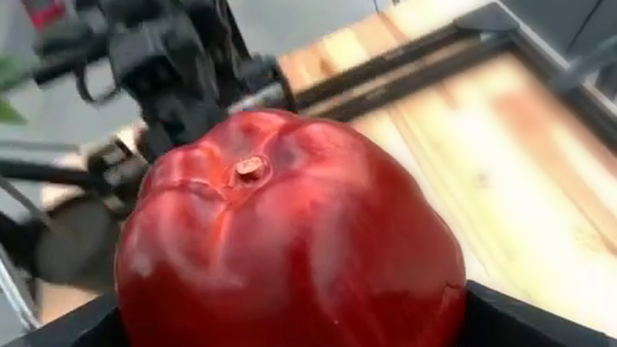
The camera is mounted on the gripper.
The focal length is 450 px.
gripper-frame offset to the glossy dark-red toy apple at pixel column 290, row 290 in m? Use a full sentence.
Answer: Expressed in the hand's own frame, the displacement to the glossy dark-red toy apple at pixel column 290, row 290 is 0.006 m to the left, 0.019 m up and 0.032 m back.
